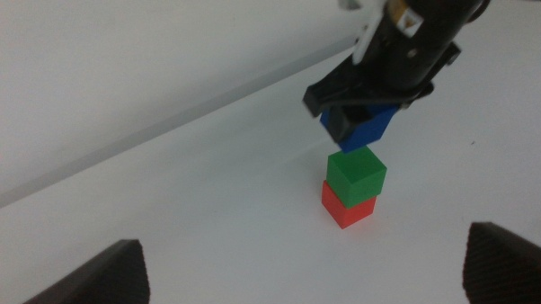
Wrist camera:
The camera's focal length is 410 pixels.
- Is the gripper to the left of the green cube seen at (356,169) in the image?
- yes
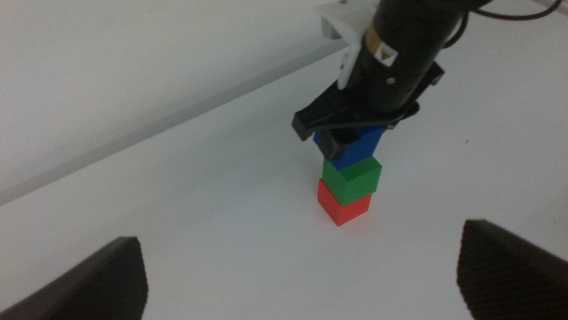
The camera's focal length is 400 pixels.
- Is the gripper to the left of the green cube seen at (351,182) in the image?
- yes
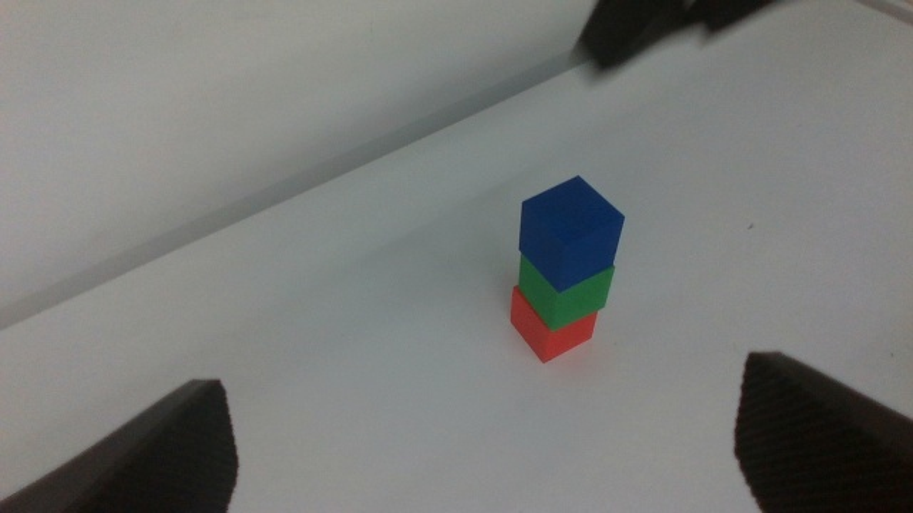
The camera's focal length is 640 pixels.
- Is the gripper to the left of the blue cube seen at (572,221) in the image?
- yes
